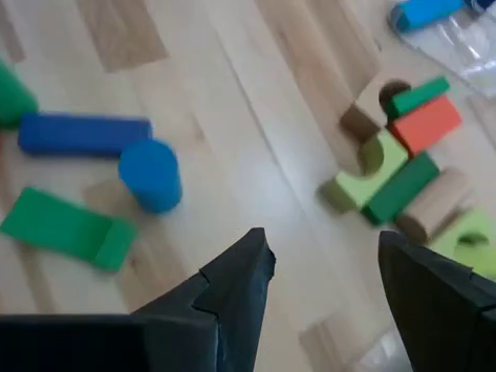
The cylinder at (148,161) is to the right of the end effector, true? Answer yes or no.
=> No.
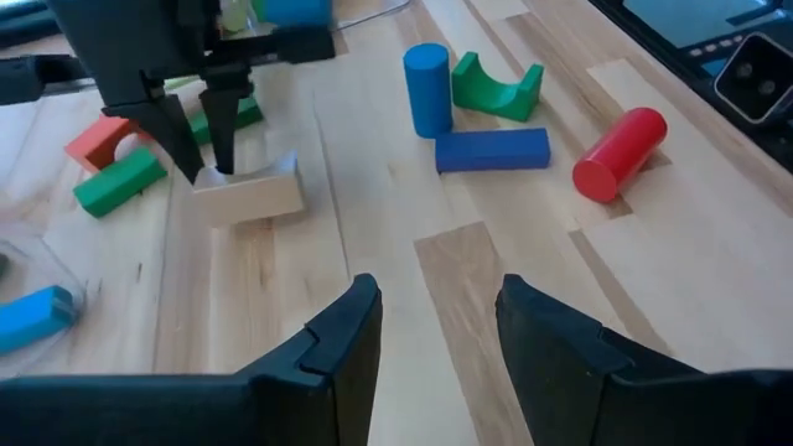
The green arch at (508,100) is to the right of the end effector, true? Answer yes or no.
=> Yes.
